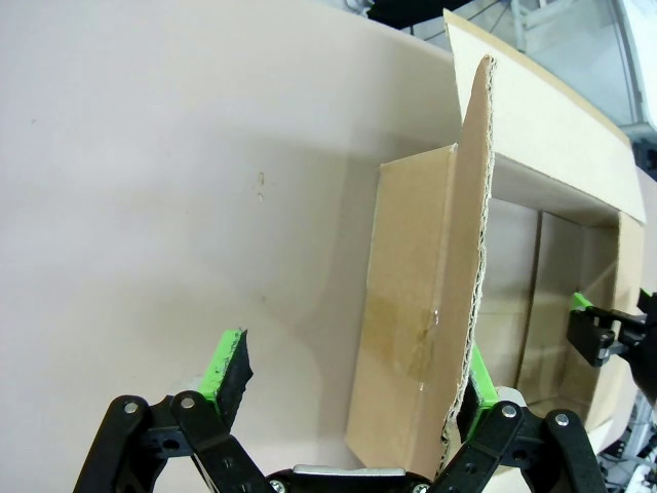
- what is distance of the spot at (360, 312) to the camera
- Somewhere near 0.319 metres.
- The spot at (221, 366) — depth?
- 0.112 metres.
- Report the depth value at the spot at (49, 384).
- That's 0.221 metres.
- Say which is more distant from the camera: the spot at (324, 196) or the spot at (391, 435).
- The spot at (324, 196), I'd say.
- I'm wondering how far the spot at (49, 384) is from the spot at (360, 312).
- Somewhere around 0.271 metres.
